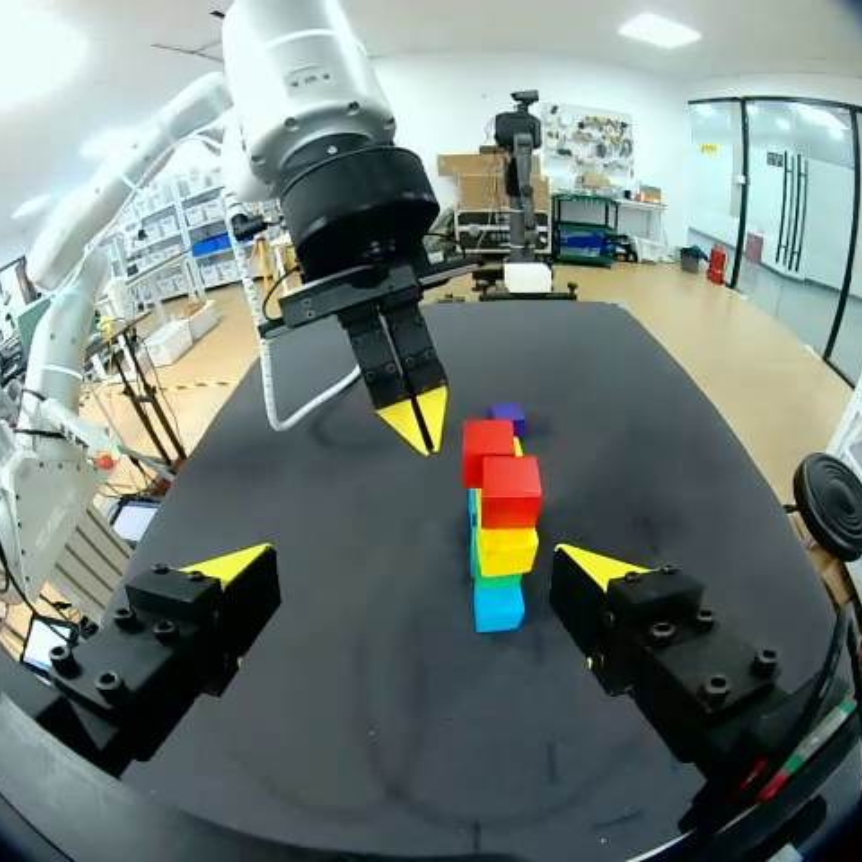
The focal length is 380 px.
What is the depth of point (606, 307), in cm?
66.3
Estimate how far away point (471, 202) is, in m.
3.43
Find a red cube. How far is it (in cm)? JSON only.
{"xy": [510, 494], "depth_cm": 18.7}
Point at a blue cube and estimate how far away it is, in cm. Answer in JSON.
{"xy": [498, 606], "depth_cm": 22.0}
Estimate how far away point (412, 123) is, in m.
3.19
